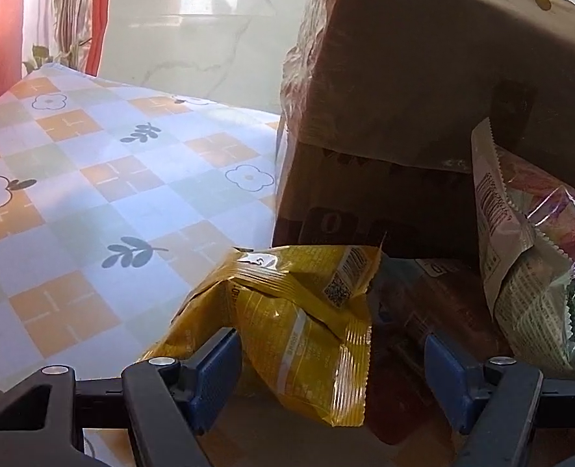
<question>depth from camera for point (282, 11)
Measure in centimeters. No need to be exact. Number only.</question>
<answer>135</answer>
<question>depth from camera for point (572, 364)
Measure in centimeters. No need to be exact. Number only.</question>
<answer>15</answer>
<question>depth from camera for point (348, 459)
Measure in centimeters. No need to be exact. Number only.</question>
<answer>24</answer>
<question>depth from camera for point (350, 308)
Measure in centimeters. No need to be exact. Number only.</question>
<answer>24</answer>
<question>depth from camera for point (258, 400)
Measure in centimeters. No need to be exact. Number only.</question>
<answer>26</answer>
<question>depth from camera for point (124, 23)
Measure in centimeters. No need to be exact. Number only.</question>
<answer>113</answer>
